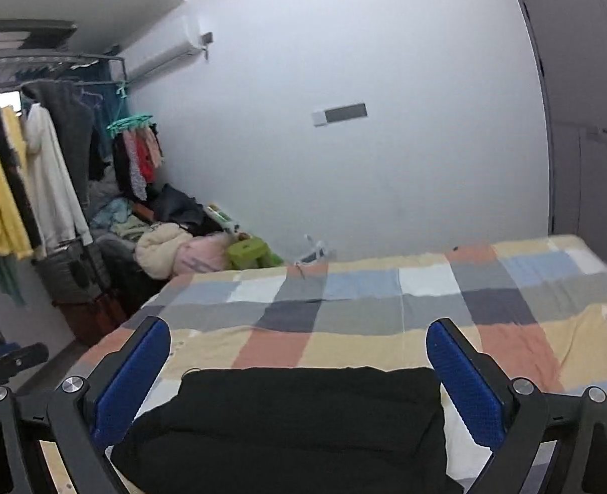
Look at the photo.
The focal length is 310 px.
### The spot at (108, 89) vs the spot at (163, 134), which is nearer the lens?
the spot at (108, 89)

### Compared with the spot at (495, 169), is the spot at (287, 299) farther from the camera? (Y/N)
N

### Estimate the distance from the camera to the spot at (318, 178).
1.93m

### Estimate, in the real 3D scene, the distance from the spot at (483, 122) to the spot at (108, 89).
2.47m

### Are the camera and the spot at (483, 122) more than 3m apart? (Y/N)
N

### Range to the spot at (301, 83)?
1.71m

